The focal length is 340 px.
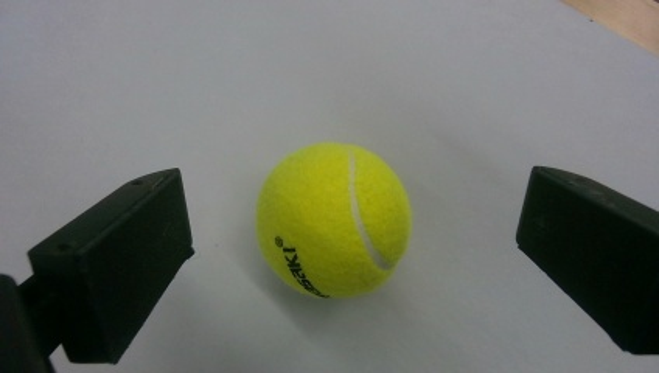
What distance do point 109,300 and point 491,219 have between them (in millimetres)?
185

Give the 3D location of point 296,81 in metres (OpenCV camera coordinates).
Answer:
(-0.021, -0.068, 0.219)

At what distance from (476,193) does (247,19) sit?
0.192 m

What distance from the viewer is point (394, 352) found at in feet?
0.527

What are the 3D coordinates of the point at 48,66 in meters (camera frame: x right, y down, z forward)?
(-0.176, -0.076, 0.211)

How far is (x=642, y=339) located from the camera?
62 millimetres

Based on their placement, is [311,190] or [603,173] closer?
[311,190]

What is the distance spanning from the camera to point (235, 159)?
0.195 m

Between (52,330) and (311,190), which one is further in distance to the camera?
(311,190)

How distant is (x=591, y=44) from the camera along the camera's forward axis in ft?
0.818

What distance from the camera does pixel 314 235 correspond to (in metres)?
0.119

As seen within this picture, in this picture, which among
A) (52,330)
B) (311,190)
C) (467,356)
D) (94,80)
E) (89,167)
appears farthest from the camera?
(94,80)

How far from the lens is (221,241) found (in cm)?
17.6

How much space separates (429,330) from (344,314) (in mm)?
43

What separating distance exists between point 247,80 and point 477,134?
15.0 cm

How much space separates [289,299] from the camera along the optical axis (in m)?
0.167

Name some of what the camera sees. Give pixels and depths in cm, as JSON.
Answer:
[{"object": "tennis ball", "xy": [334, 218], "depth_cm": 11.9}]

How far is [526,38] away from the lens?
0.248 metres
